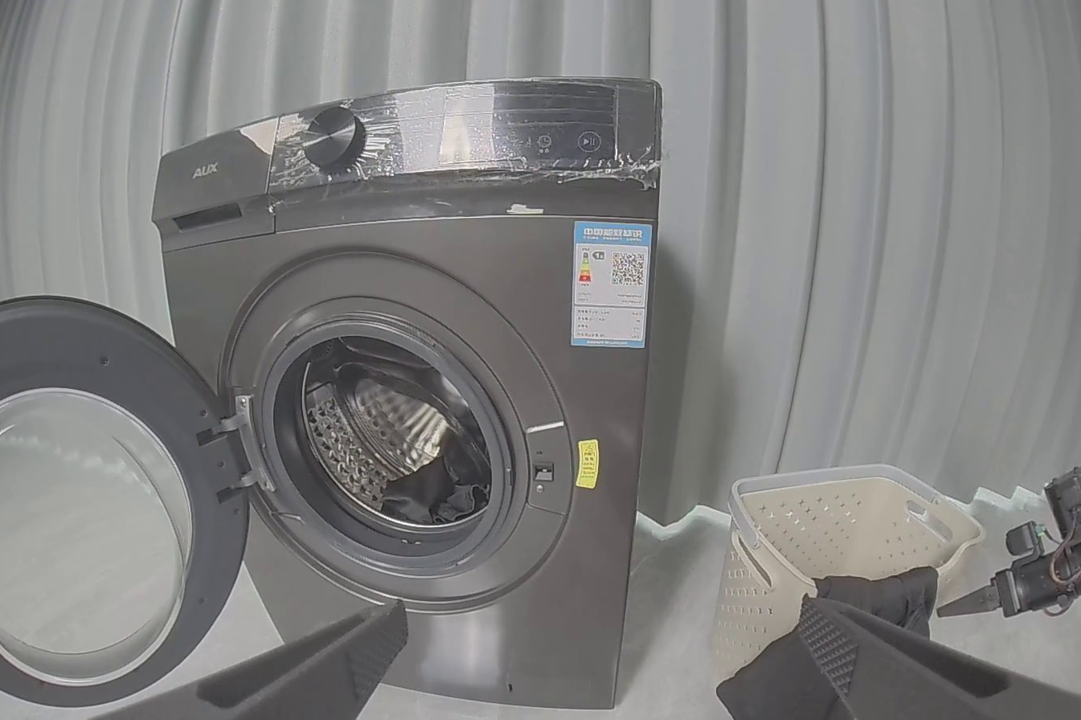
* **the blue-and-white sticker width across:** 6.7 centimeters.
* **length estimate for the blue-and-white sticker:** 11.0 centimeters.
* **the washing machine or the yellow tag in front:** The yellow tag.
* **the dark grey garment @ (780,699) z distance from camera:** 43.6 centimeters.
